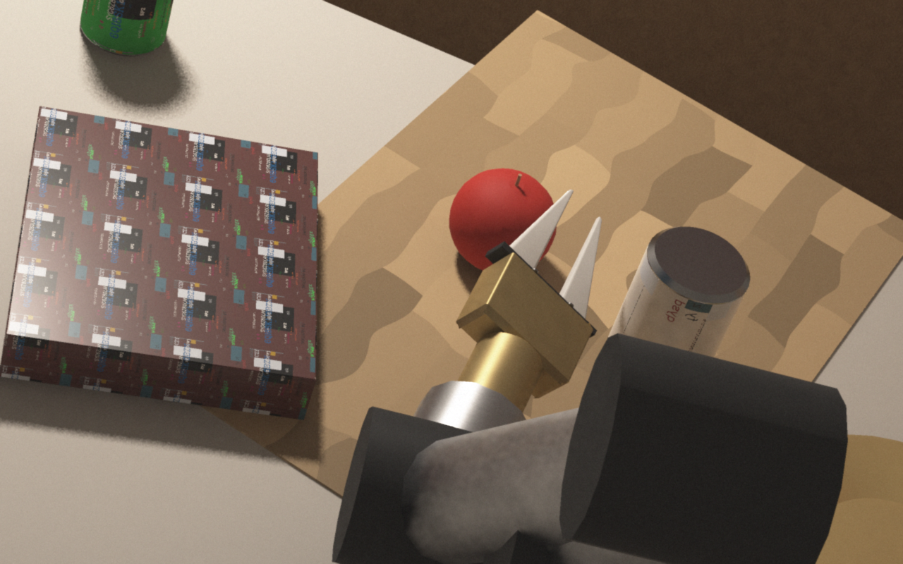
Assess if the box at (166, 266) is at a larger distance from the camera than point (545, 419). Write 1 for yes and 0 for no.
1
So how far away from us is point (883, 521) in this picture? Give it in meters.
1.55
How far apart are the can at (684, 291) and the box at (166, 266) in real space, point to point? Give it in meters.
0.35
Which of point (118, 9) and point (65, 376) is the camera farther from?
point (118, 9)
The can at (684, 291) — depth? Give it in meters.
1.50
